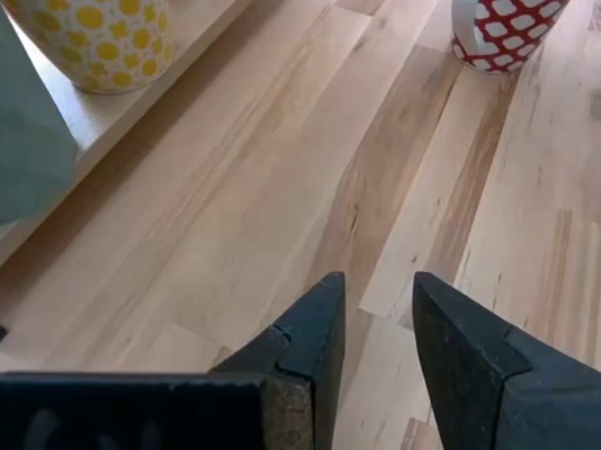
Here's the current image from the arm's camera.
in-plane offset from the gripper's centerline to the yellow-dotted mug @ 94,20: 5.1 inches left, 3.0 inches up
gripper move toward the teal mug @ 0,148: 6.0 inches left, 0.9 inches up, 2.9 inches forward
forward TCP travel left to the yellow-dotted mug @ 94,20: 4.8 inches
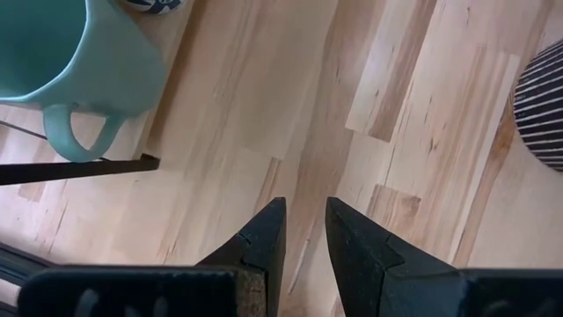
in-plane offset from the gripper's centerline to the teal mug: 4.4 inches left, 2.1 inches up
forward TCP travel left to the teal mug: 2.2 inches
